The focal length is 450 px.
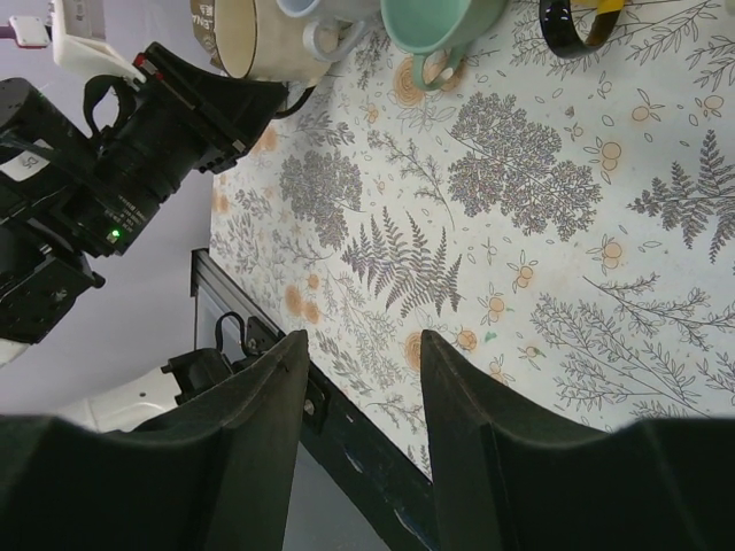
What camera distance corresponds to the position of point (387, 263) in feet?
1.418

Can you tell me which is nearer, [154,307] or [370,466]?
[370,466]

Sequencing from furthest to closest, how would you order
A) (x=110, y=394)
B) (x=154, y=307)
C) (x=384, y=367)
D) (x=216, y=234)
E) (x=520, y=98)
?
(x=154, y=307), (x=216, y=234), (x=110, y=394), (x=384, y=367), (x=520, y=98)

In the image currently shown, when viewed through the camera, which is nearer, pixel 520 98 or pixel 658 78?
pixel 658 78

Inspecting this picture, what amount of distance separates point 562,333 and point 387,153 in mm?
216

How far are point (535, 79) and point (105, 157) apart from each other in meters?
0.299

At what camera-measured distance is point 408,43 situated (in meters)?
0.301

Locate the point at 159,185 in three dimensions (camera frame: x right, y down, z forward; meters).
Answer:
(-0.156, -0.071, 0.335)

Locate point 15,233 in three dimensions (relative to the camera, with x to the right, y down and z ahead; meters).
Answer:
(-0.224, -0.030, 0.284)

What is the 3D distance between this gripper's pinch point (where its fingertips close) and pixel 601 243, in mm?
203

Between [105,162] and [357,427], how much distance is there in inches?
14.28

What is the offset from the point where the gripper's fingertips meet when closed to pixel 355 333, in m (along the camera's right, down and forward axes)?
(-0.012, 0.038, 0.337)

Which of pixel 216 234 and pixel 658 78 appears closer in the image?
pixel 658 78

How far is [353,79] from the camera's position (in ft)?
1.411

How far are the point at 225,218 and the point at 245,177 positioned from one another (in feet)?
0.316

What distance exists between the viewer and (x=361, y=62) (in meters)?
0.418

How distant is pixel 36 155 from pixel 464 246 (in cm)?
29.4

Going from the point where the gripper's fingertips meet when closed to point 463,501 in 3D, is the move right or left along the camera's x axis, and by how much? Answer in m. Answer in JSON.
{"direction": "right", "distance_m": 0.018}

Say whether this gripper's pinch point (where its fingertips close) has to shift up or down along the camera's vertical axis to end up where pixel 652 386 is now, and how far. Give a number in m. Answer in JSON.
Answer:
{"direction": "down", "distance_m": 0.045}

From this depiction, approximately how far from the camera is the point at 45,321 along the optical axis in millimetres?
317

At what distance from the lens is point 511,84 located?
310 mm

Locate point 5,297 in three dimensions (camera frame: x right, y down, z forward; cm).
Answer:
(-23.4, 1.1, 28.8)

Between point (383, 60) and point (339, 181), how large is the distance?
125 mm

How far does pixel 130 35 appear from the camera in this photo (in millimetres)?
587

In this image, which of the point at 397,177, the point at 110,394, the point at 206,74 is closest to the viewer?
the point at 206,74

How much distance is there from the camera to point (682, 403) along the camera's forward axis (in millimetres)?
260

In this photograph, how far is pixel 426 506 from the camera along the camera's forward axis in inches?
17.39
